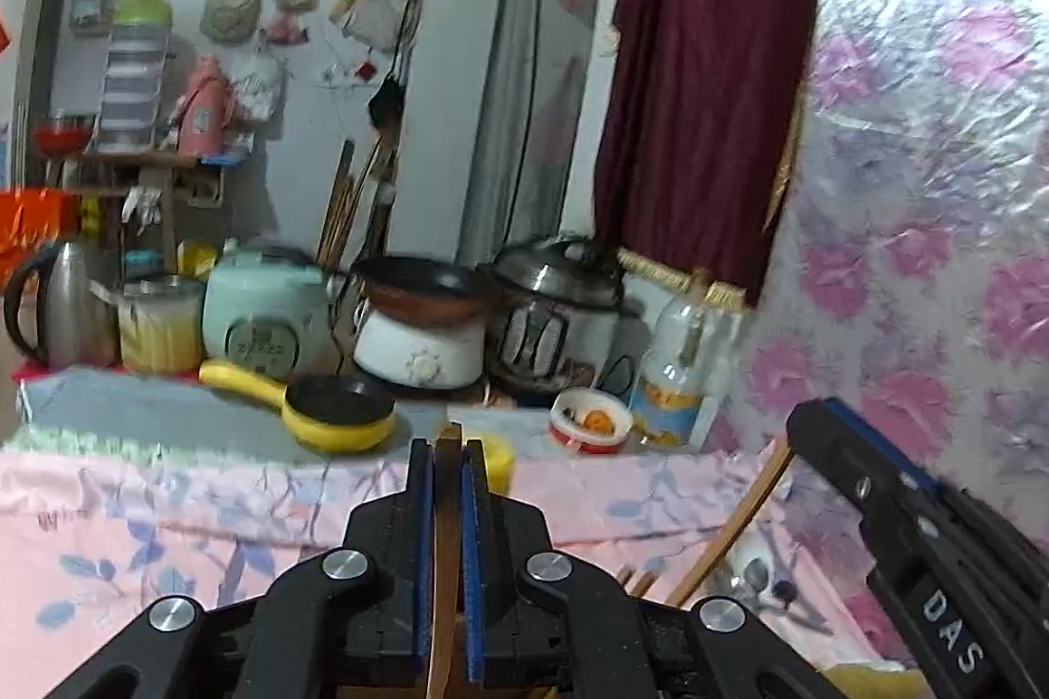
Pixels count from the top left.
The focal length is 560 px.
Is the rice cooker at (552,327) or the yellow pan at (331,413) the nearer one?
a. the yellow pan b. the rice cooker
a.
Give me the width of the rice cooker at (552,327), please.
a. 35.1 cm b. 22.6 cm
b.
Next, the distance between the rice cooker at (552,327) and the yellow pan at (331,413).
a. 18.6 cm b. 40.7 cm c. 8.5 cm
b.
